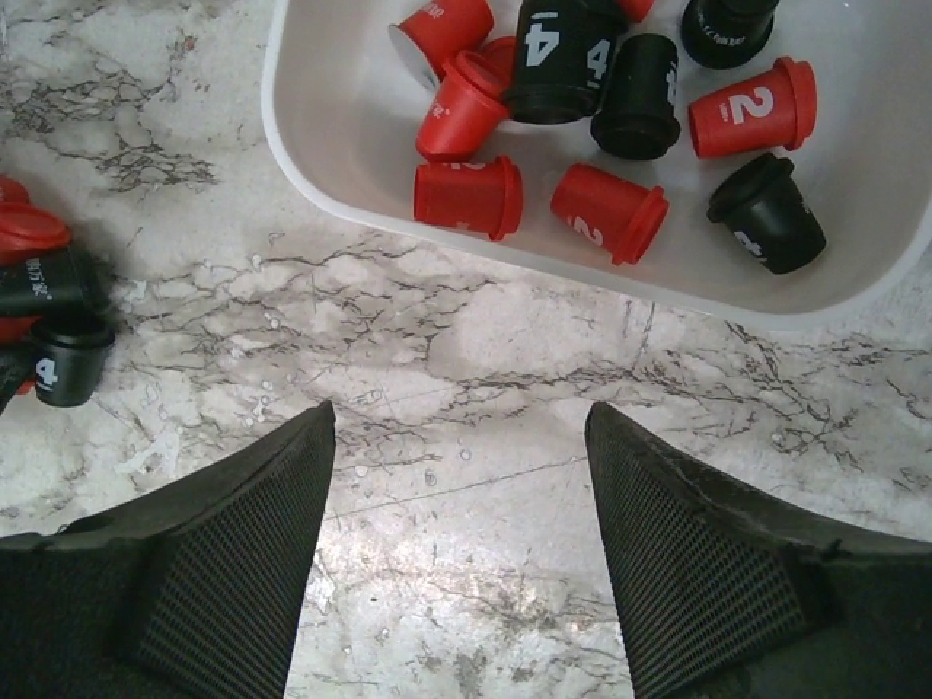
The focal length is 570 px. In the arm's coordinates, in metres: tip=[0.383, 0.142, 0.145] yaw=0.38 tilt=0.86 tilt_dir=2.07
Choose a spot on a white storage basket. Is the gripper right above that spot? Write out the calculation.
White storage basket: pixel (313, 131)
Spot straight below the gripper: (494, 382)
Offset right in the picture ≈ -0.073 m
Offset up in the picture ≈ 0.110 m
Picture right, in the arm's axes = (cos(yaw), sin(yaw)) = (cos(0.38), sin(0.38)) = (0.929, 0.371)
Picture up, in the arm's axes = (-sin(yaw), cos(yaw)) = (-0.371, 0.929)
Move = offset right × picture right + offset up × picture up = -0.073 × (0.929, 0.371) + 0.110 × (-0.371, 0.929) = (-0.109, 0.075) m
Goal = tip + move = (0.383, 0.142) + (-0.109, 0.075) = (0.274, 0.217) m
Length of the move = √((-0.109)² + 0.075²) = 0.132 m
Lined up (within 0.02 m)? 0.132 ≥ 0.02, so no
